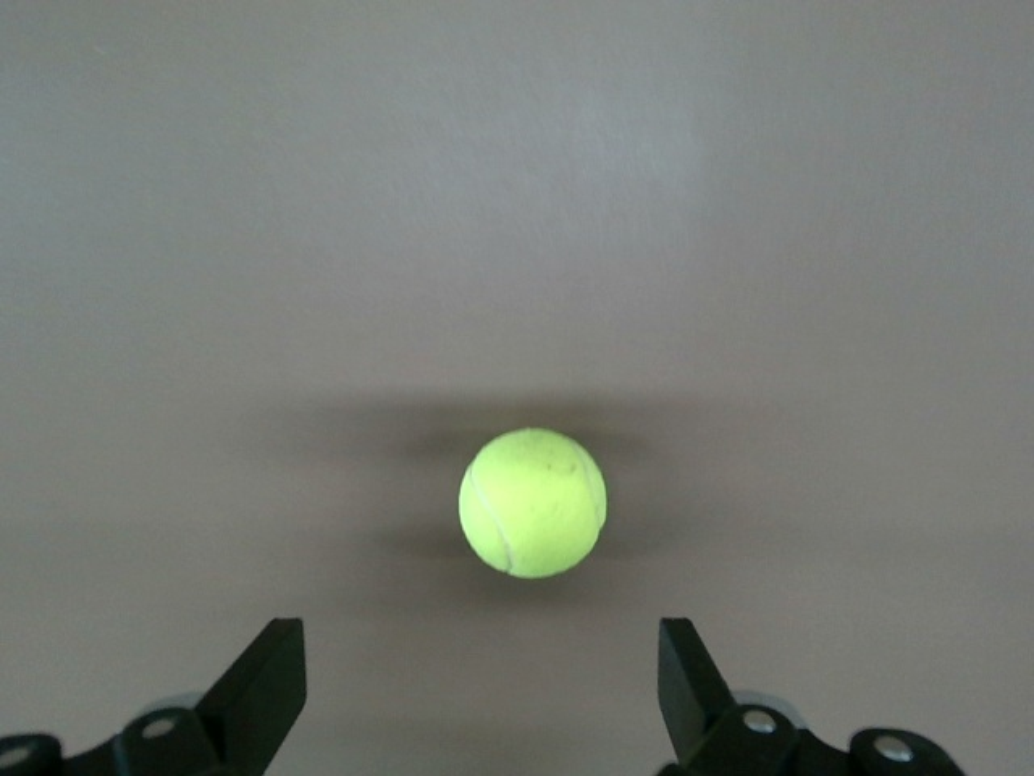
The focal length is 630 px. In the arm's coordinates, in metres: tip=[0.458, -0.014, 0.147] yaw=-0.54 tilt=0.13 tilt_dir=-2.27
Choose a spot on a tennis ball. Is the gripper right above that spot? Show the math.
Tennis ball: pixel (533, 493)
Where the gripper would land: (503, 486)
Offset right in the picture: about 0.013 m
Offset up in the picture: about -0.002 m
Picture right, in the arm's axes = (cos(yaw), sin(yaw)) = (cos(-0.54), sin(-0.54)) = (0.858, -0.514)
Picture up, in the arm's axes = (-sin(yaw), cos(yaw)) = (0.514, 0.858)
Move = offset right * picture right + offset up * picture up = 0.013 * (0.858, -0.514) + (-0.002) * (0.514, 0.858) = (0.010, -0.008) m
Target = tip + move = (0.458, -0.014) + (0.010, -0.008) = (0.468, -0.022) m
Distance to move = sqrt(0.010^2 + (-0.008)^2) = 0.013 m
Lined up (within 0.02 m)? 0.013 < 0.02, so yes
